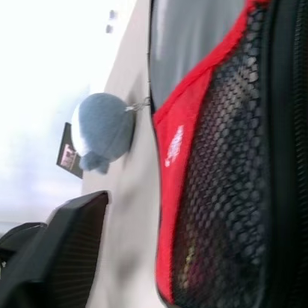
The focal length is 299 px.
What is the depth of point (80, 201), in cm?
8.9
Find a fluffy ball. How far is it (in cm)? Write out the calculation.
Location: (104, 132)
Endpoints: (89, 170), (113, 95)
Apparent span = sqrt((113 - 89)**2 + (170 - 95)**2) = 79 px
Actual span ~ 8.9 cm
Depth = focal length * actual span / apparent span = 299 * 8.9 / 79 = 33.7 cm
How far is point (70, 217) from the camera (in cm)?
7.5
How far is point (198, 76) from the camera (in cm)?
13.1
